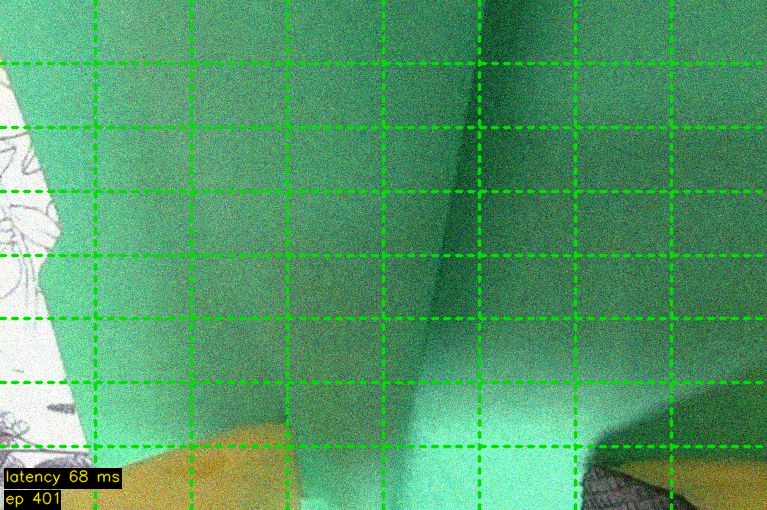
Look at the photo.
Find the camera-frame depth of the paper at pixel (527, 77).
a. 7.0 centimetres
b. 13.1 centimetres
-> a
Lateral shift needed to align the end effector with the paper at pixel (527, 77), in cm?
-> 0.4 centimetres to the right
